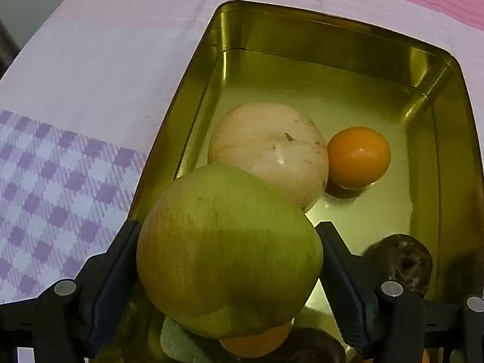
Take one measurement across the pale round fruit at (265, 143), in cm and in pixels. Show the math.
Real span ≈ 6.2 cm
Endpoints: (219, 120), (327, 175)
Apparent span = √((327 - 219)² + (175 - 120)²) = 121 px
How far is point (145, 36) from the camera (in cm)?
25.1
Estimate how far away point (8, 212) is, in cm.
18.1
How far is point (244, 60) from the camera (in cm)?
23.3
